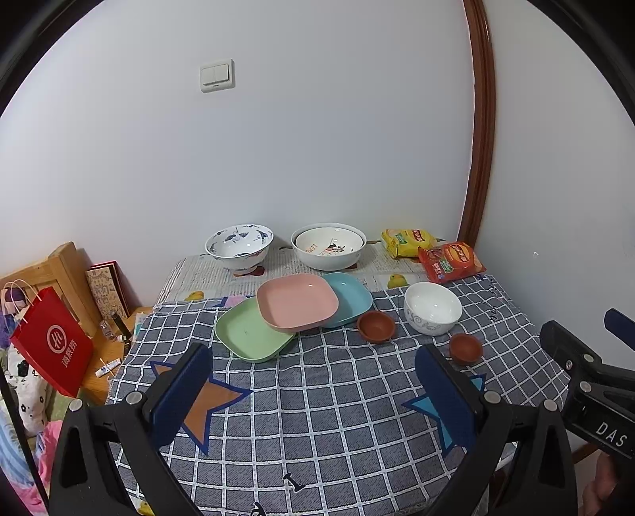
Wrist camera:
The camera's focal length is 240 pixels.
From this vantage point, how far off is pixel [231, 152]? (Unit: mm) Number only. 564
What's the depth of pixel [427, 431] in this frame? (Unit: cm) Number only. 28
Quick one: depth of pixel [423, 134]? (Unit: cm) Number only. 59
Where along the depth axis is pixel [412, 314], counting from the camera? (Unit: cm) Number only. 42
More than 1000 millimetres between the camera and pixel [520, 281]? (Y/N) N.
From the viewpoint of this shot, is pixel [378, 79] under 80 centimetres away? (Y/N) Y.
